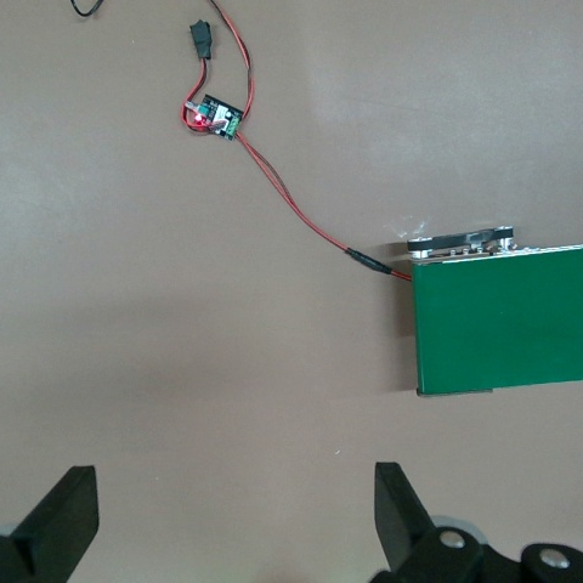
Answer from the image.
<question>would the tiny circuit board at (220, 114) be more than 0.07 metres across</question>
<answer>No</answer>
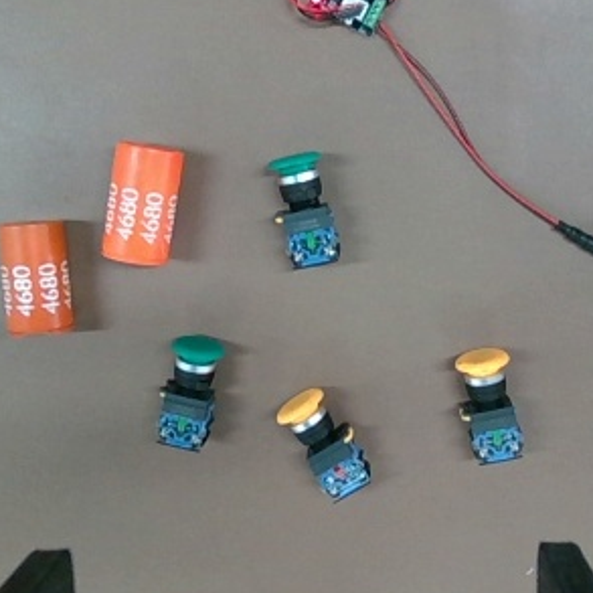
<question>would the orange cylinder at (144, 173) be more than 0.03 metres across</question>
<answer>Yes</answer>
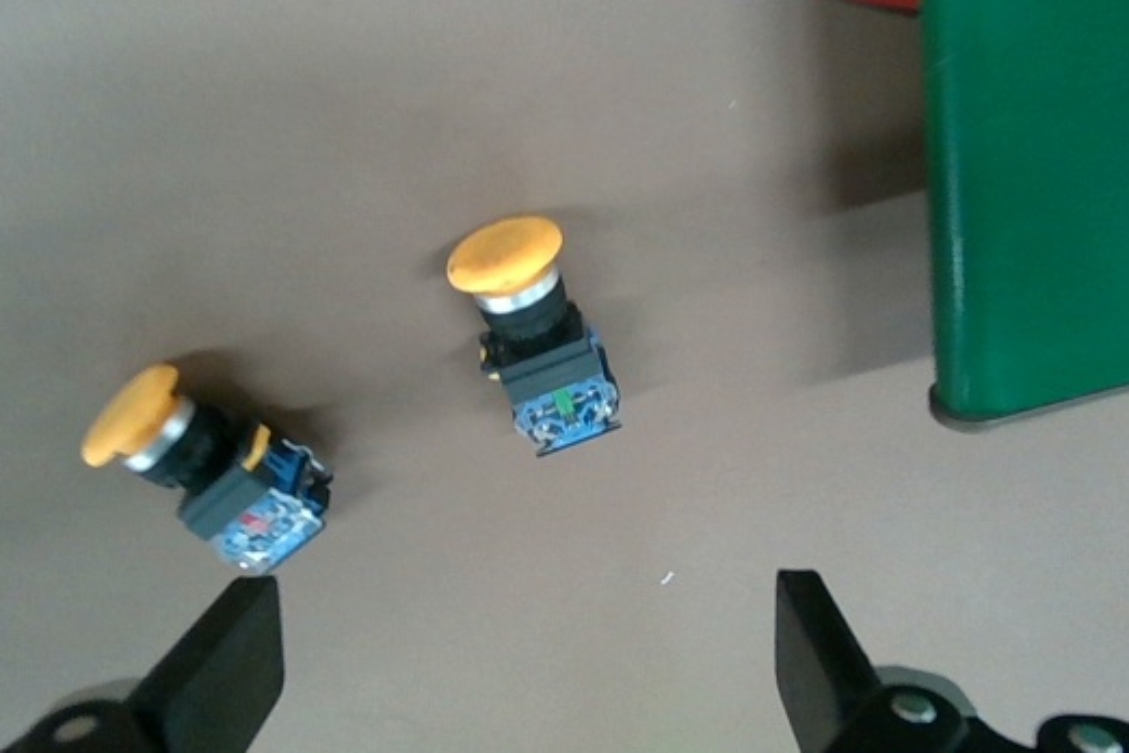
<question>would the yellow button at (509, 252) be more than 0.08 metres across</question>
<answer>No</answer>
